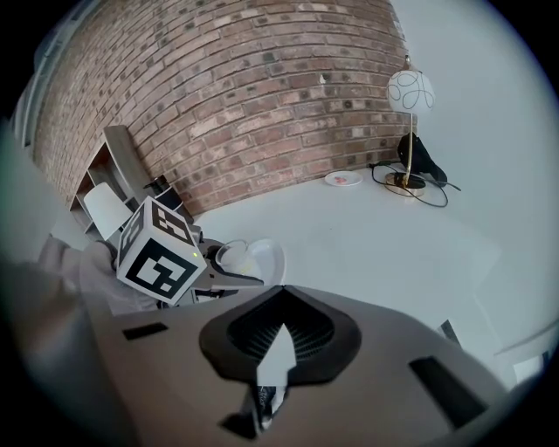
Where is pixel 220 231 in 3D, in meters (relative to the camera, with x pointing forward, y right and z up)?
(0.432, -0.220, -0.031)

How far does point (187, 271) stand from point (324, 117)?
603 mm

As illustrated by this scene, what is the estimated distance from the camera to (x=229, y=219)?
48.1cm

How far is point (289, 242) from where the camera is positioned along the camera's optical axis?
1.042ft

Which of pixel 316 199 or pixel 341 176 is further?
pixel 341 176

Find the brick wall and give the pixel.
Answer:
[237, 97]

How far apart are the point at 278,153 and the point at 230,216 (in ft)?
1.036

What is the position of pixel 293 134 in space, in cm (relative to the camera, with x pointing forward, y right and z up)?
(45.2, 3.9, 33.8)

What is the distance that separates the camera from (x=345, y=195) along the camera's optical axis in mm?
415

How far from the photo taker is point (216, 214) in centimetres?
55.3

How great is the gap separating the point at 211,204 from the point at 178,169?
22.0cm

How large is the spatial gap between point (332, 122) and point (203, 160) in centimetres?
54.0

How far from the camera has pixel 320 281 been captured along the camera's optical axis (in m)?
0.222

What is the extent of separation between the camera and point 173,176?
47.8 cm

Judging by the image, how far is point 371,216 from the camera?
0.308 meters

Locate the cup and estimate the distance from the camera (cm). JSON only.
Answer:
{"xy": [234, 259], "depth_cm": 18.9}

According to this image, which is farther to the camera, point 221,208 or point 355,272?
point 221,208

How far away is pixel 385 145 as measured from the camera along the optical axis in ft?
1.597

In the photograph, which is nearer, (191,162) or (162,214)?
(162,214)
